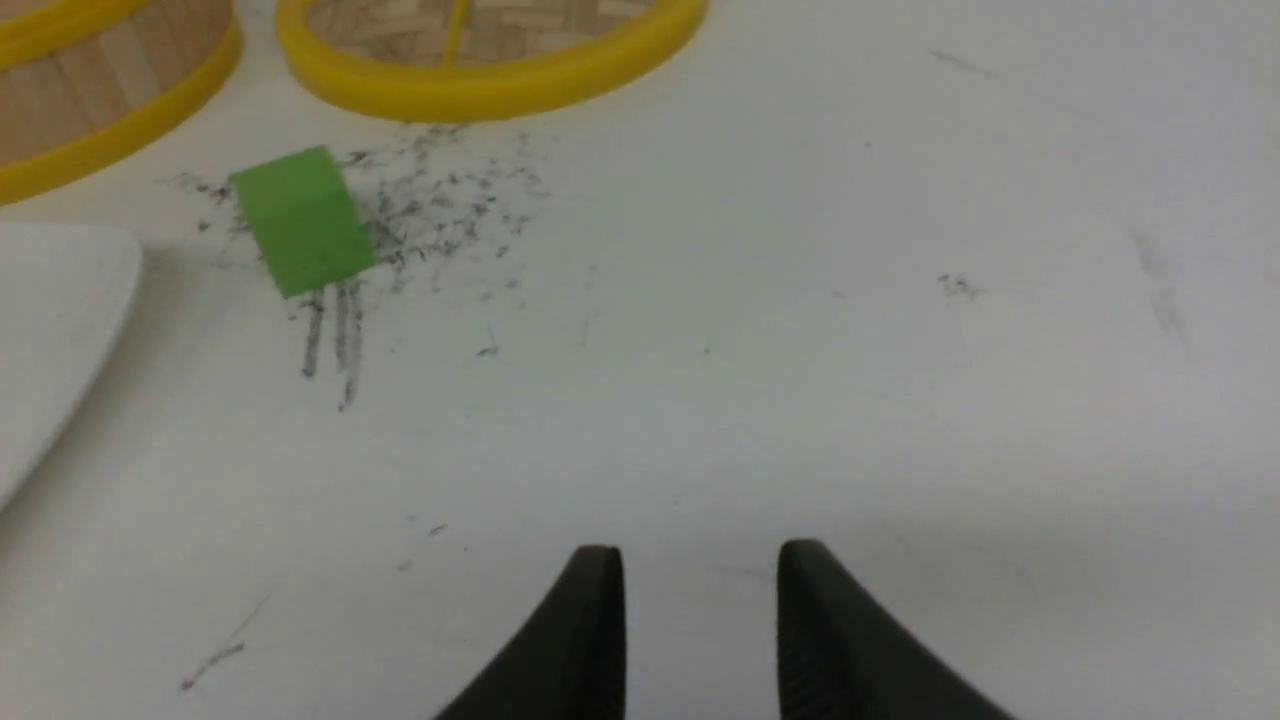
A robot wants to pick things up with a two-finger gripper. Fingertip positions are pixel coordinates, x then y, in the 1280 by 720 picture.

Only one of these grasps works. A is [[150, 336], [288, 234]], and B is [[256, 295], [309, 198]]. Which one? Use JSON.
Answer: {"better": "B", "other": "finger_hits_object"}

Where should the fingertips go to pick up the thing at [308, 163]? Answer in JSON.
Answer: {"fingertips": [[236, 267], [388, 214]]}

